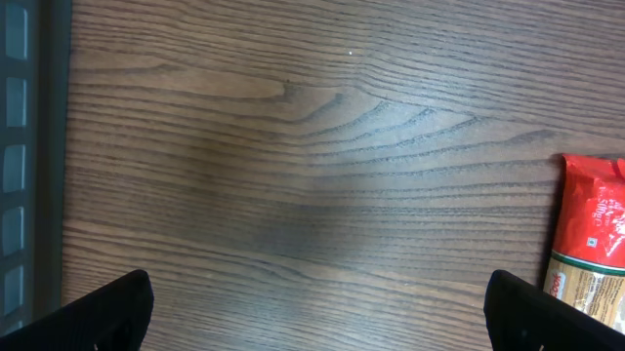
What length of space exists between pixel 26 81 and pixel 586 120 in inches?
13.76

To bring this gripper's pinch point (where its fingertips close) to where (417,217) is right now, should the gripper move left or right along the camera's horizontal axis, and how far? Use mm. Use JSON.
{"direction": "right", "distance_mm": 75}

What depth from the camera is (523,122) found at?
0.217m

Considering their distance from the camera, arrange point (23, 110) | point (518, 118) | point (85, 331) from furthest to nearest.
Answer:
1. point (518, 118)
2. point (23, 110)
3. point (85, 331)

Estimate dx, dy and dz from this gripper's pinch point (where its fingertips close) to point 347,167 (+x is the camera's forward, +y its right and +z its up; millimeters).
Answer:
(128, 24, 40)

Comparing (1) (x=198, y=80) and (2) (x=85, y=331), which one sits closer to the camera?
(2) (x=85, y=331)

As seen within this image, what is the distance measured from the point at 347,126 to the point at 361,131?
0.035 ft

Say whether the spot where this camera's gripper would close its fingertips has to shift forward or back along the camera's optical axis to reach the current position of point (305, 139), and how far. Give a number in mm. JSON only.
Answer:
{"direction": "forward", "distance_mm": 126}

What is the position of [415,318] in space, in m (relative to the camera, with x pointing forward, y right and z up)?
(0.238, 0.076, -0.107)

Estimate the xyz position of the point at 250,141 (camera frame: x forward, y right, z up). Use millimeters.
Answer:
(222, -45, 24)

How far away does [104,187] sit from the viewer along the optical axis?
22.8cm

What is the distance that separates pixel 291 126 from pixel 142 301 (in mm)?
152

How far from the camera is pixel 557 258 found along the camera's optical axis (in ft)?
0.698

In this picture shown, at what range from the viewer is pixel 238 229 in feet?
0.757

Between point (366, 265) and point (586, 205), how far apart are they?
0.146 meters

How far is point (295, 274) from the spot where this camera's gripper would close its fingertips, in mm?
145

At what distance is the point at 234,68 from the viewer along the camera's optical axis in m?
0.216

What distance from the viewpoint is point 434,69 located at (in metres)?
0.213

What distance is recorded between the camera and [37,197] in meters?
0.194

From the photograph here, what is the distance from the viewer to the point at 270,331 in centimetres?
24.2

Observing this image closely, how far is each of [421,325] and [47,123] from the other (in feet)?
0.958

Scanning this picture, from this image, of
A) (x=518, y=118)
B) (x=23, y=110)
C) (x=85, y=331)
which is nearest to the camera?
(x=85, y=331)

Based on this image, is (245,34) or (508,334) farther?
(245,34)

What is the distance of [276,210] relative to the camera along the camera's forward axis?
228mm

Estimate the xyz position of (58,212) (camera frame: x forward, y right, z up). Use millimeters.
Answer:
(224, -183, -25)

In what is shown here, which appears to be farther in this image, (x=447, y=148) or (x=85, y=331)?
(x=447, y=148)

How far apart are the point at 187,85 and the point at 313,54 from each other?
8.9 centimetres
